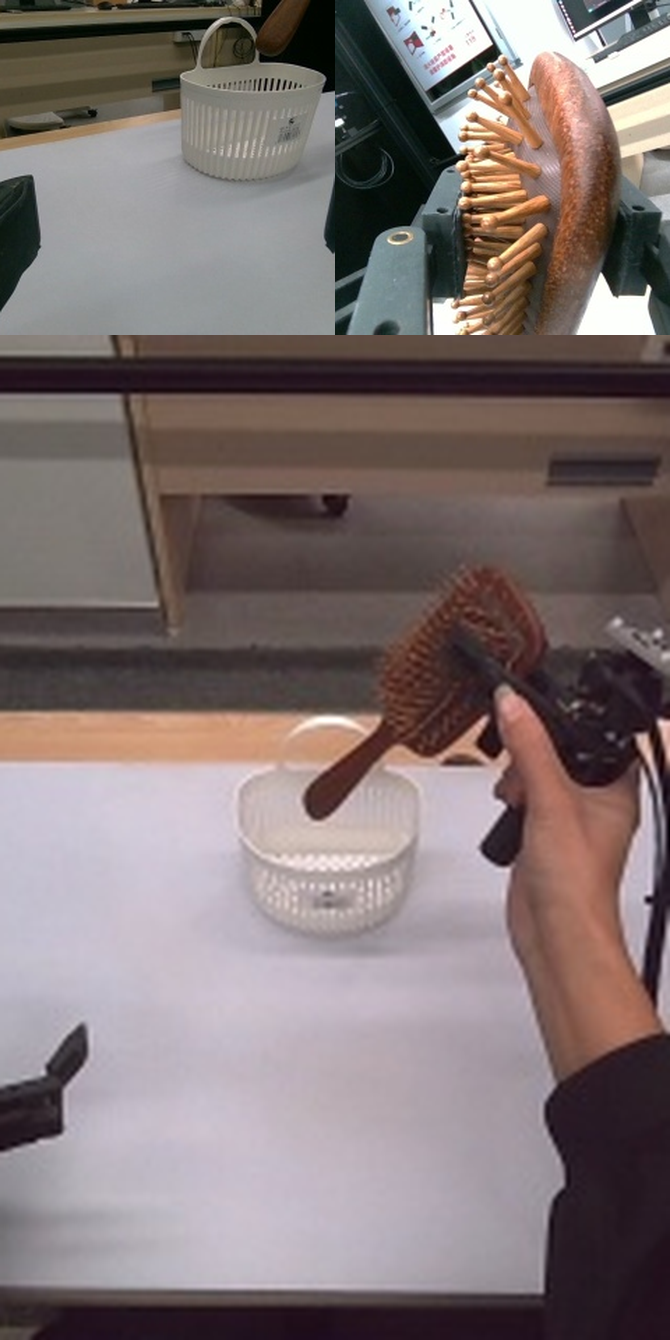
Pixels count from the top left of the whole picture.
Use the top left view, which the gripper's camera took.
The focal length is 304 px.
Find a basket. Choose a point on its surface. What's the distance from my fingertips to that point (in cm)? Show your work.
Where the fingertips would meet: pixel (175, 187), depth ≈ 11.4 cm
Basket: pixel (252, 122), depth ≈ 29.3 cm
Forward = object depth − fingertip depth = 29.3 − 11.4 = 17.9 cm
Right of the fingertips ≈ 8.9 cm
Down from the fingertips ≈ -5.2 cm
Distance = √(forward² + right² + down²) = √(17.9² + 8.9² + (-5.2)²) = 20.7 cm
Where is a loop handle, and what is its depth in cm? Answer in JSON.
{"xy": [229, 35], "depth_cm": 159.8}
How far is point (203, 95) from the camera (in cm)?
30.3
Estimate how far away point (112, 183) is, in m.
0.33
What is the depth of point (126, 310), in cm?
19.8
